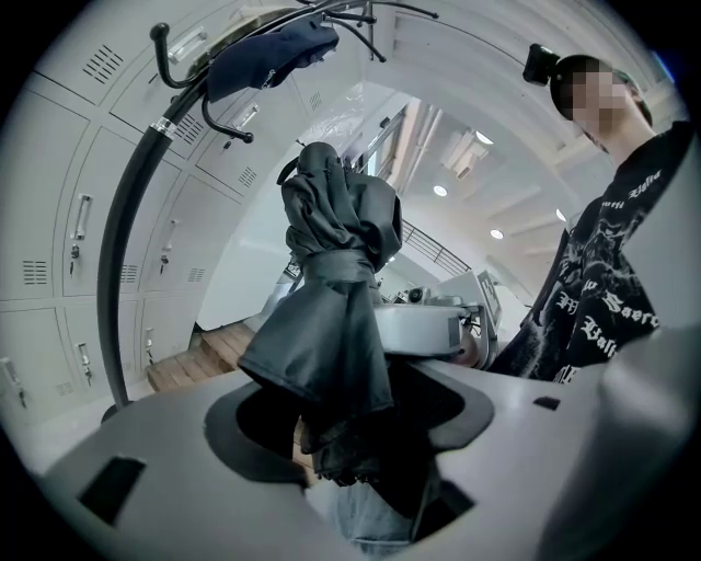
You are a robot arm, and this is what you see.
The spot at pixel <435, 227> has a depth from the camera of 5766 millimetres.
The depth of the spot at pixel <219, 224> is 518 millimetres.
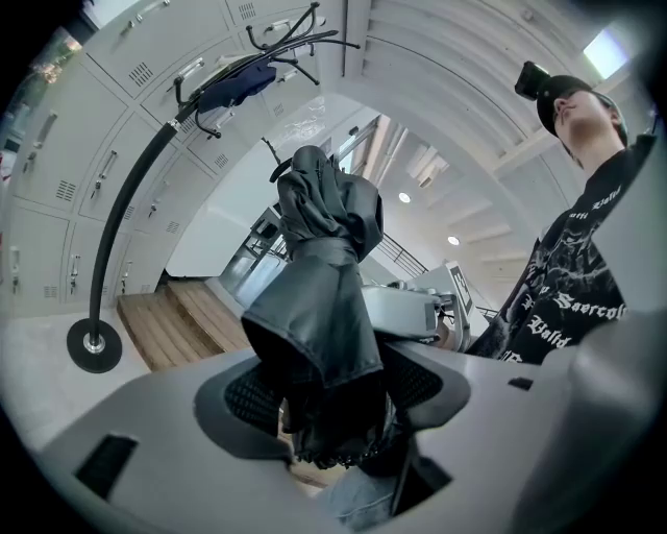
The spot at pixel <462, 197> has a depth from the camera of 3862 millimetres.
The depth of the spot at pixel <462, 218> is 4414 millimetres.
